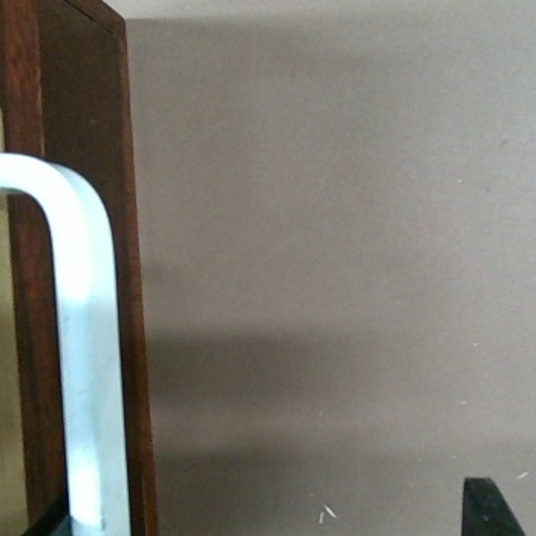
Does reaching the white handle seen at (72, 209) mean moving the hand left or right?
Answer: The side of the gripper that the white handle seen at (72, 209) is on is the left.
